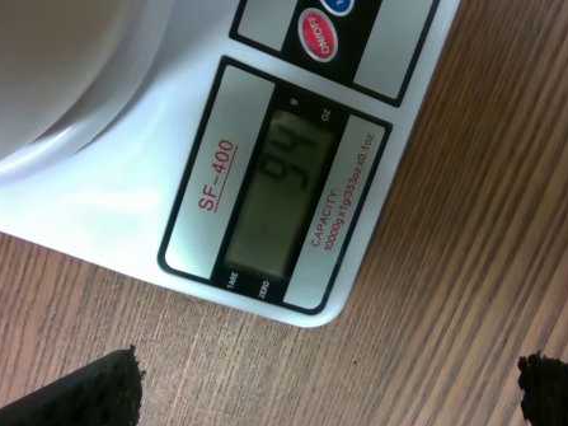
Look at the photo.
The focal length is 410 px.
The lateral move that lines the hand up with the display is 0.7 inches to the left.
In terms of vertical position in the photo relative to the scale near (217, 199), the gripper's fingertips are further down.
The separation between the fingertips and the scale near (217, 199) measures 2.6 inches.
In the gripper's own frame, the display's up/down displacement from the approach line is 1.2 inches up.
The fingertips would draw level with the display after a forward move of 2.1 inches.
